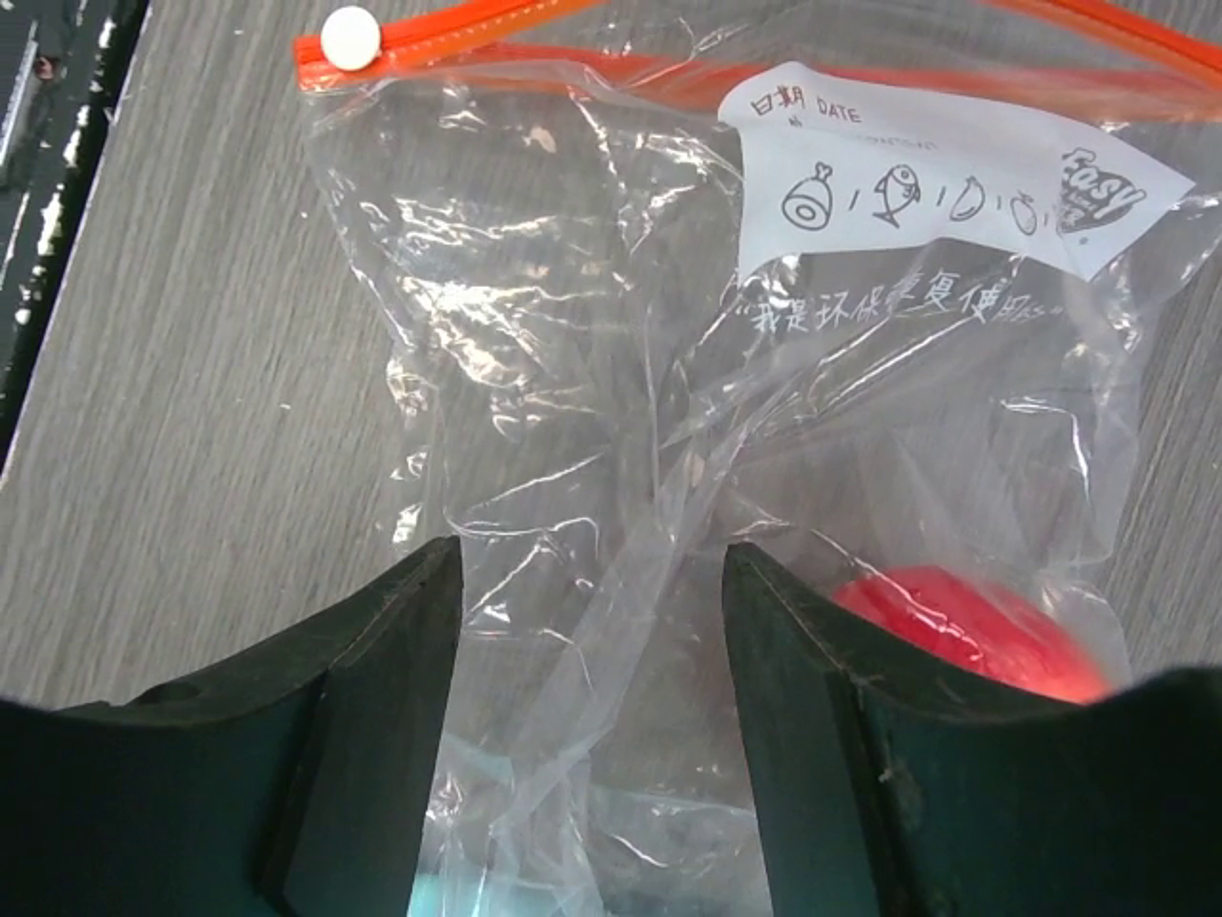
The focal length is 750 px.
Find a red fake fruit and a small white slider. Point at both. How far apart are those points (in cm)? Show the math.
Red fake fruit: at (965, 621), depth ≈ 17.7 cm
Small white slider: at (350, 33), depth ≈ 20.0 cm
Difference across the image ≈ 21.8 cm
Depth difference = 20.0 - 17.7 = 2.3 cm
Distance = √(difference across the image² + depth difference²) = √(21.8² + 2.3²) = 21.9 cm
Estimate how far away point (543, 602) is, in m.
0.229
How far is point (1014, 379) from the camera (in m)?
0.234
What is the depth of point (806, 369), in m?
0.229
